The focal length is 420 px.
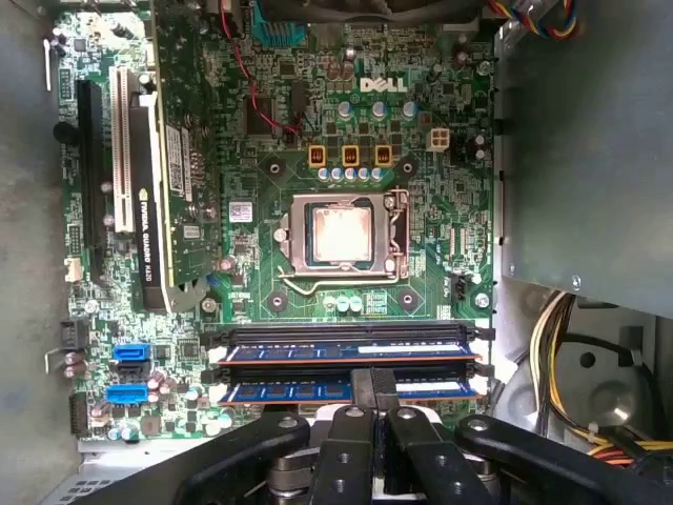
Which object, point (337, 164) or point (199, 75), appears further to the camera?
point (337, 164)

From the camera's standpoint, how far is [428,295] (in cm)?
24.1

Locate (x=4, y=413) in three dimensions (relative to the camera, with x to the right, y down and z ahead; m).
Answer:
(-0.156, 0.074, 0.193)

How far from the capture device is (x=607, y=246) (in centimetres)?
15.5

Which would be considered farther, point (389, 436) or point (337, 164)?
point (337, 164)

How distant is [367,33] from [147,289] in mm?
179

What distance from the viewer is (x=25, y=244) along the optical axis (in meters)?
0.207

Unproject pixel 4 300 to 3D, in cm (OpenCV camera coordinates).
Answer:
(-15.7, 2.0, 19.4)

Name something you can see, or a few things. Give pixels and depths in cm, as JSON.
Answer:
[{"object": "green motherboard", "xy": [262, 157], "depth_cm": 23.4}, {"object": "square processor socket", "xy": [343, 233], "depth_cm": 23.3}]

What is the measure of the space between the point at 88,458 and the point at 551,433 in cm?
28.1

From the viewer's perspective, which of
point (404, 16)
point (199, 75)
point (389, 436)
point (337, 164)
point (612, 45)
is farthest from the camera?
point (337, 164)

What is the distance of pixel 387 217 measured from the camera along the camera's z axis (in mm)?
235

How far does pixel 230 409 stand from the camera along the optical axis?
0.789 ft

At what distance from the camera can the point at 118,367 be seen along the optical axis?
0.761ft

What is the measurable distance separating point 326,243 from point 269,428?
0.447 ft

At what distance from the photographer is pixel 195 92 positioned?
19.8 cm

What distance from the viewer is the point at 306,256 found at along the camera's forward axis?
0.234 m

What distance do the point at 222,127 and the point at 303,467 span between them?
18.8 centimetres
